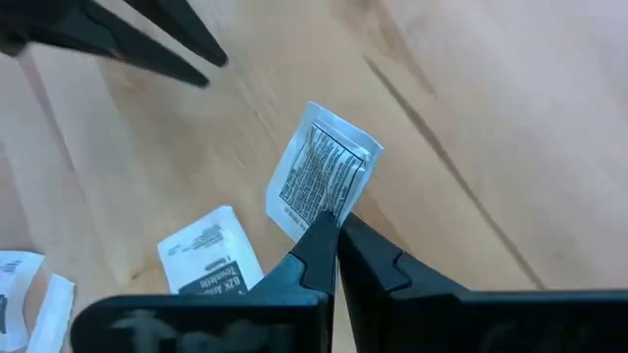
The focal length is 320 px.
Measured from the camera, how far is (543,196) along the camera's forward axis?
12.1 cm

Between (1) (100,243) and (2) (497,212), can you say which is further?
(1) (100,243)

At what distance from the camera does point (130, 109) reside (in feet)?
0.613

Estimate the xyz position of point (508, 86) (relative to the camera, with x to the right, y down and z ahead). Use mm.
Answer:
(80, -36, 130)

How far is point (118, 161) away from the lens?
0.604ft

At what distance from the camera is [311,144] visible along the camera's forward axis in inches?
4.95

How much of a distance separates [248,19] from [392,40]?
0.079 m

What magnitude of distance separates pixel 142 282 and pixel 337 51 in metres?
0.155

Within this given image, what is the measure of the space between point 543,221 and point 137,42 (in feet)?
0.561

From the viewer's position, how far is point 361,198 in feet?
0.464

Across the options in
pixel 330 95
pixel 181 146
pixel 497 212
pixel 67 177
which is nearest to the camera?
pixel 497 212

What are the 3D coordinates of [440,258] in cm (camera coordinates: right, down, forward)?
(5.1, 3.4, 12.9)

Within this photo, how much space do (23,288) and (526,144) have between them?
0.277 meters

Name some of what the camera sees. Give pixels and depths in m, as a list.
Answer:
- white printed packet (324, 171): 0.117 m

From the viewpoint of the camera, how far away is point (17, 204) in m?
0.203

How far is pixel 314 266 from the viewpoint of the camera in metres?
0.069

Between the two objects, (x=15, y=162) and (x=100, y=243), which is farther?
(x=15, y=162)

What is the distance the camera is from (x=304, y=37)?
0.161 meters
